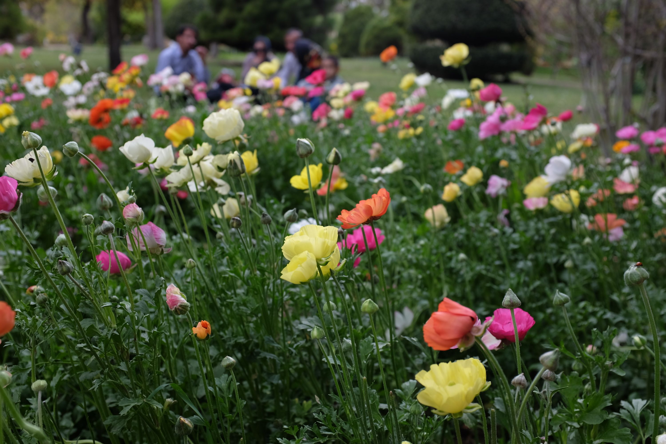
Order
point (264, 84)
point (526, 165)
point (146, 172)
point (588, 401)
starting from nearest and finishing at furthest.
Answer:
point (588, 401), point (146, 172), point (526, 165), point (264, 84)

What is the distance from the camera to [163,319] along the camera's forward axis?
1.06 metres

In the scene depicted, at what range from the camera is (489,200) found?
6.98 ft

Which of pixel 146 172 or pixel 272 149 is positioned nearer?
pixel 146 172

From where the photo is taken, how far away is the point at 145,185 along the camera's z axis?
2885mm

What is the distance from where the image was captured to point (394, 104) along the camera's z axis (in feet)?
10.2

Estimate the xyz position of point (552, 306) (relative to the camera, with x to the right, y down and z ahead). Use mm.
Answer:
(717, 275, 1655)

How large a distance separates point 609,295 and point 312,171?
3.76 feet

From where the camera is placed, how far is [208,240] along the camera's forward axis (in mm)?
1101

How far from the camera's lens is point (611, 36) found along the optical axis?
4.10 m

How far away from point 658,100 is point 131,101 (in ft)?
12.8

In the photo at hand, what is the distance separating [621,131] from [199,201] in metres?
2.30

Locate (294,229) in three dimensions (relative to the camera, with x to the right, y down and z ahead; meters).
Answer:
(-0.10, 0.02, 1.26)

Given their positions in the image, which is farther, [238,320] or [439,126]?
[439,126]

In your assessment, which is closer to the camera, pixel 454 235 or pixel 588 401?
pixel 588 401

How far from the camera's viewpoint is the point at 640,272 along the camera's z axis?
27.0 inches

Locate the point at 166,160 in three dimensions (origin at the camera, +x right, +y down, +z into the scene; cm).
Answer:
(-38, -14, 116)

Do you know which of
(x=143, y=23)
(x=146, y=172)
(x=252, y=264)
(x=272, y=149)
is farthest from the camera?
(x=143, y=23)

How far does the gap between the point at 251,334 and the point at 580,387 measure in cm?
68

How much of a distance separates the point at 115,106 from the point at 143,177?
62cm

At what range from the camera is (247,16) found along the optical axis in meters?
15.8

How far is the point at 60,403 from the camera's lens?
128 cm

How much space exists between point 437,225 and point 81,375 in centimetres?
117
